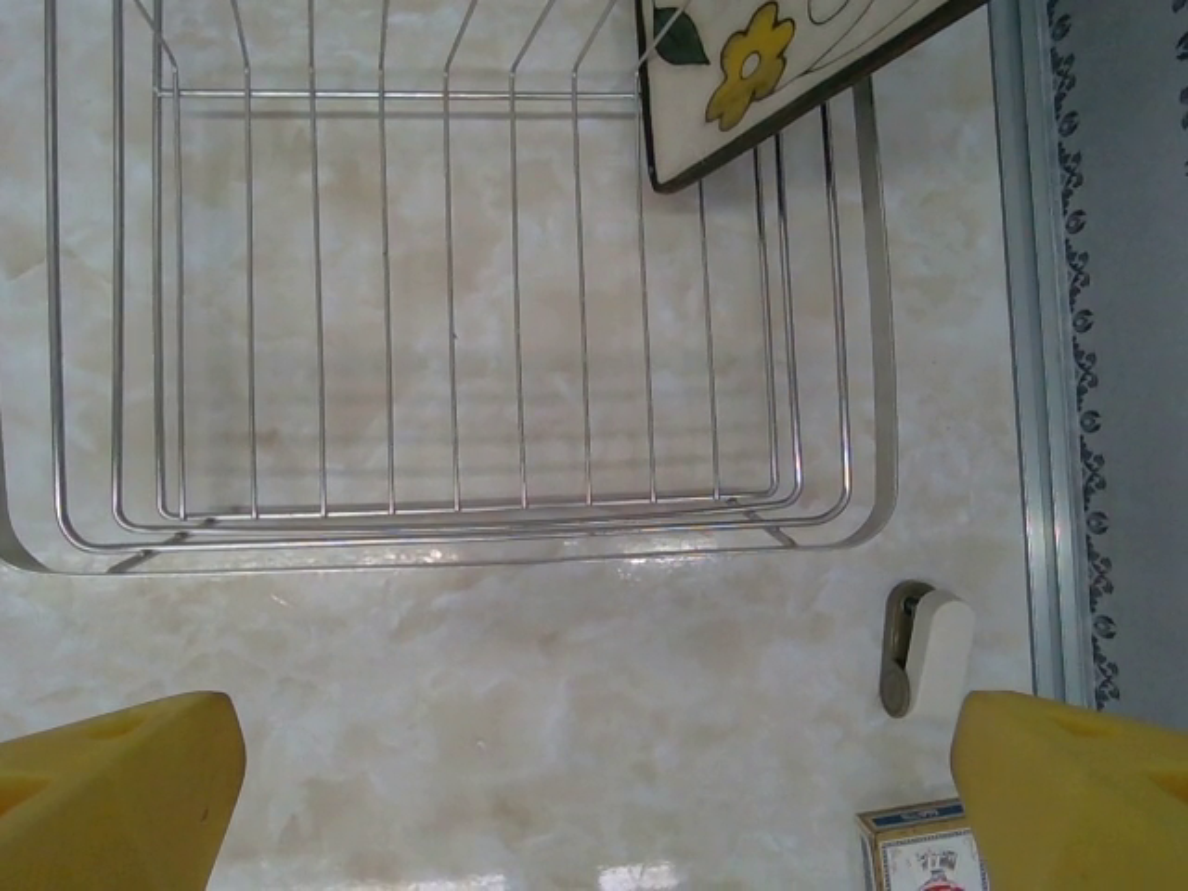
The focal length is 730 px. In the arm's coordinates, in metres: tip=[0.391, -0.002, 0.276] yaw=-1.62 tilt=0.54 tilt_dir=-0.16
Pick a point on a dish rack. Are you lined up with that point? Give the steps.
Dish rack: at (381, 310)
Going straight down, the gripper lands at: (557, 575)
Gap right in the image ≈ -0.086 m
Gap up in the image ≈ 0.129 m
Image right, in the arm's axes = (cos(yaw), sin(yaw)) = (cos(-1.62), sin(-1.62)) = (-0.049, -0.999)
Image up, in the arm's axes = (-sin(yaw), cos(yaw)) = (0.999, -0.049)
Move = gap right · image right + gap up · image up = -0.086 · (-0.049, -0.999) + 0.129 · (0.999, -0.049) = (0.133, 0.080) m
Goal = tip + move = (0.391, -0.002) + (0.133, 0.080) = (0.524, 0.078) m
Length of the move = √(0.133² + 0.080²) = 0.155 m
Lined up (within 0.02 m)? 0.155 ≥ 0.02, so no
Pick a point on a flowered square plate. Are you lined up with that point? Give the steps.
Flowered square plate: at (736, 69)
Going straight down, the gripper lands at: (557, 575)
Gap right in the image ≈ 0.072 m
Gap up in the image ≈ 0.212 m
Image right, in the arm's axes = (cos(yaw), sin(yaw)) = (cos(-1.62), sin(-1.62)) = (-0.049, -0.999)
Image up, in the arm's axes = (-sin(yaw), cos(yaw)) = (0.999, -0.049)
Move = gap right · image right + gap up · image up = 0.072 · (-0.049, -0.999) + 0.212 · (0.999, -0.049) = (0.208, -0.082) m
Goal = tip + move = (0.391, -0.002) + (0.208, -0.082) = (0.599, -0.084) m
Length of the move = √(0.208² + (-0.082)²) = 0.224 m
Lined up (within 0.02 m)? 0.224 ≥ 0.02, so no
